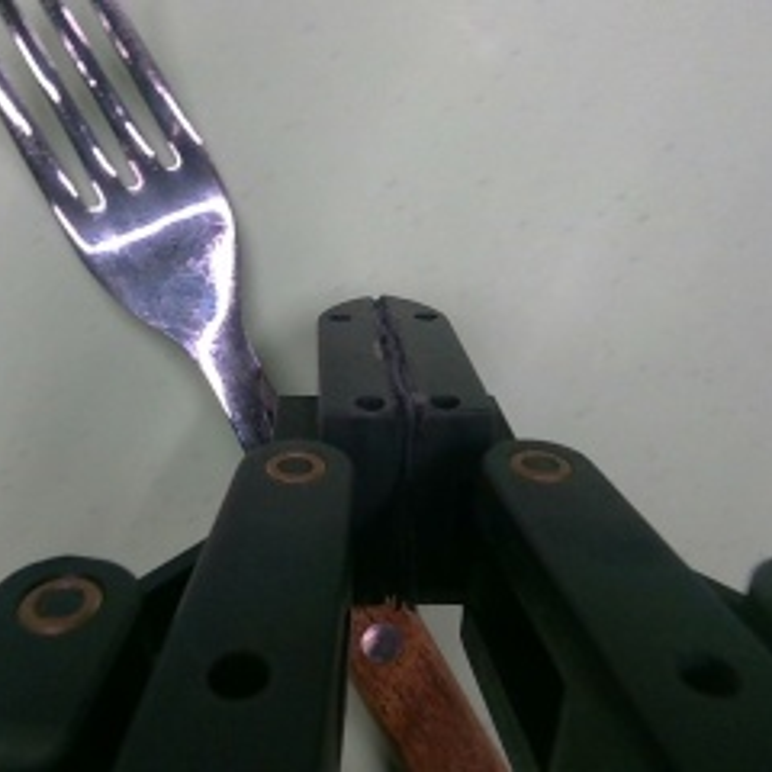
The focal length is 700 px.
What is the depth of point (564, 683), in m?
0.06
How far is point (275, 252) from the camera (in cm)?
10.9
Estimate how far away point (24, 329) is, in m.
0.11
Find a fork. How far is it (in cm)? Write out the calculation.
Location: (146, 213)
Edge pixels: (73, 239), (208, 159)
Apparent span = sqrt((208 - 73)**2 + (239 - 159)**2) = 157 px
Real span ~ 2.4 cm
Depth = focal length * real span / apparent span = 700 * 2.4 / 157 = 10.7 cm
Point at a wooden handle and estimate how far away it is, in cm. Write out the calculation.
Location: (400, 673)
Edge pixels: (378, 719), (451, 676)
Apparent span = sqrt((451 - 378)**2 + (719 - 676)**2) = 85 px
Real span ~ 1.2 cm
Depth = focal length * real span / apparent span = 700 * 1.2 / 85 = 9.9 cm
